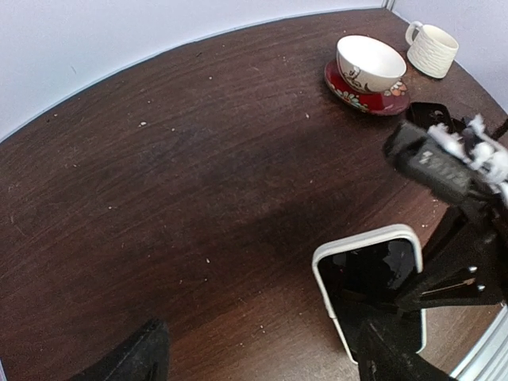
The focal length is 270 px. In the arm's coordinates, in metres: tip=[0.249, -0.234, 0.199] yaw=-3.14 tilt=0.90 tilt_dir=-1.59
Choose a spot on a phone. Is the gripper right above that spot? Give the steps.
Phone: pixel (360, 270)
Where the gripper would land: (257, 330)
Gap right in the picture ≈ 0.069 m
Gap up in the picture ≈ 0.040 m
Picture right, in the arm's axes = (cos(yaw), sin(yaw)) = (cos(-3.14), sin(-3.14)) = (-1.000, -0.002)
Picture up, in the arm's axes = (-sin(yaw), cos(yaw)) = (0.002, -1.000)
Move = gap right · picture right + gap up · picture up = 0.069 · (-1.000, -0.002) + 0.040 · (0.002, -1.000) = (-0.069, -0.040) m
New position = tip + move = (0.249, -0.234) + (-0.069, -0.040) = (0.180, -0.274) m
Distance to move = √((-0.069)² + (-0.040)²) = 0.080 m
Lined up (within 0.02 m)? 0.080 ≥ 0.02, so no
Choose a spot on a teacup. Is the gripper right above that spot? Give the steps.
Teacup: pixel (366, 75)
Where the gripper would land: (257, 330)
Gap right in the picture ≈ 0.153 m
Gap up in the picture ≈ 0.323 m
Picture right, in the arm's axes = (cos(yaw), sin(yaw)) = (cos(-3.14), sin(-3.14)) = (-1.000, -0.002)
Picture up, in the arm's axes = (-sin(yaw), cos(yaw)) = (0.002, -1.000)
Move = gap right · picture right + gap up · picture up = 0.153 · (-1.000, -0.002) + 0.323 · (0.002, -1.000) = (-0.152, -0.323) m
New position = tip + move = (0.249, -0.234) + (-0.152, -0.323) = (0.097, -0.557) m
Distance to move = √((-0.152)² + (-0.323)²) = 0.357 m
Lined up (within 0.02 m)? 0.357 ≥ 0.02, so no
